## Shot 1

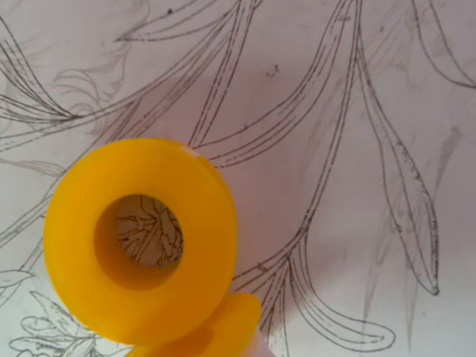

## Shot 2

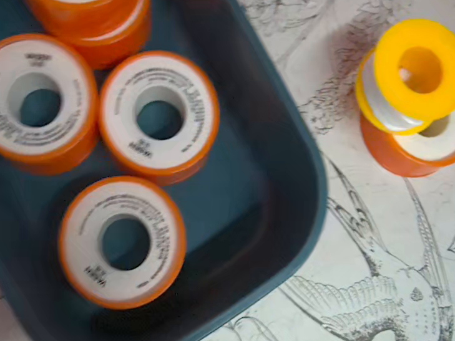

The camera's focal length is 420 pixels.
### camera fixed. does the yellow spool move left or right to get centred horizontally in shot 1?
right

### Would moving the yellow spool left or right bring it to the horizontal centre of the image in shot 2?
left

